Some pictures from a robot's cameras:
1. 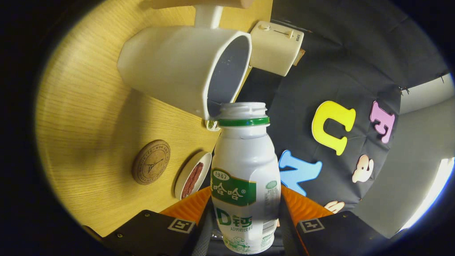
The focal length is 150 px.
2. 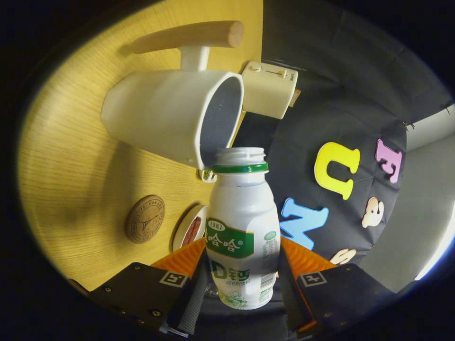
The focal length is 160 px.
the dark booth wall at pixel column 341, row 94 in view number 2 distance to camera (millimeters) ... 616
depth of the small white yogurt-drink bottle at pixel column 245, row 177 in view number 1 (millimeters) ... 87
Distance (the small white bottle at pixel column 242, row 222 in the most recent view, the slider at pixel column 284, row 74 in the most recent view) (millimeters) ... 423
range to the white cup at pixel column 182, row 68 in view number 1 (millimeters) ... 63
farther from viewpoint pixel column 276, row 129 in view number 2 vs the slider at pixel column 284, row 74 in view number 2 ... pixel column 276, row 129 in view number 2
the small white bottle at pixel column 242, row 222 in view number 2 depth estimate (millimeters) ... 86
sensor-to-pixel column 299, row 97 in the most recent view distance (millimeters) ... 668
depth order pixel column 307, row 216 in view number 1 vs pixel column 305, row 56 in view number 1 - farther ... pixel column 305, row 56 in view number 1
